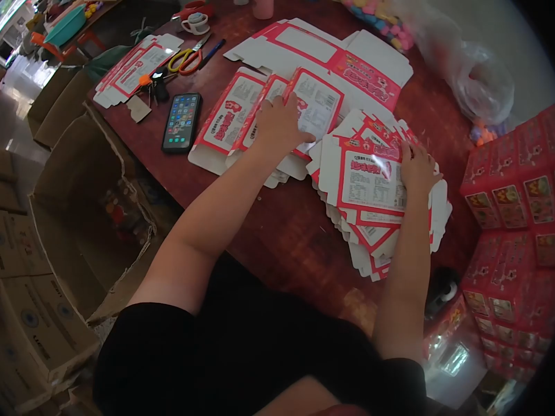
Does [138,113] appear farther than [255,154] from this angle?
Yes

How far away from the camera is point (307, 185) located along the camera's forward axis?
44.6 centimetres

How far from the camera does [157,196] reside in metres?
0.49

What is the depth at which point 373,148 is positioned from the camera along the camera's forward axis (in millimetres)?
407

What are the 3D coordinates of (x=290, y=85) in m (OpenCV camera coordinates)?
(0.035, -0.269, 0.416)

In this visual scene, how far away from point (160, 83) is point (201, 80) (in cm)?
11.7

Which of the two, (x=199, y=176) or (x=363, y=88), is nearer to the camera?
(x=199, y=176)

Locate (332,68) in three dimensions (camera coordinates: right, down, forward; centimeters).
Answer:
(15.9, -37.8, 47.8)

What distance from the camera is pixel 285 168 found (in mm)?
434

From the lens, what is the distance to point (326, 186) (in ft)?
1.33

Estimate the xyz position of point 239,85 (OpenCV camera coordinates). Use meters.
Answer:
(-0.080, -0.280, 0.422)

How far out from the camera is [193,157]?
41.5 centimetres

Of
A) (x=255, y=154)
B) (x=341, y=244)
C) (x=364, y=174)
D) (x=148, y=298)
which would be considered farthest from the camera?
(x=341, y=244)

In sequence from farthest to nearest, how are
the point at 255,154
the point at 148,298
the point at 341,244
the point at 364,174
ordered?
the point at 341,244
the point at 364,174
the point at 255,154
the point at 148,298

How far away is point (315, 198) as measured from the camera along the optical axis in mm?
446

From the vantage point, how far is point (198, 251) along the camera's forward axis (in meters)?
0.28

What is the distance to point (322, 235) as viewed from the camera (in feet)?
1.45

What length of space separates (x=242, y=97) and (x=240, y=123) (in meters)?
0.07

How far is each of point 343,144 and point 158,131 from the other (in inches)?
17.02

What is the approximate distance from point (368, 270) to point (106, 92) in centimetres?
88.8

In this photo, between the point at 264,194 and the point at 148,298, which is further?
the point at 264,194

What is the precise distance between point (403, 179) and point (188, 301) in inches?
17.67

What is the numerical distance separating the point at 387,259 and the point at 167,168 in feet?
1.76
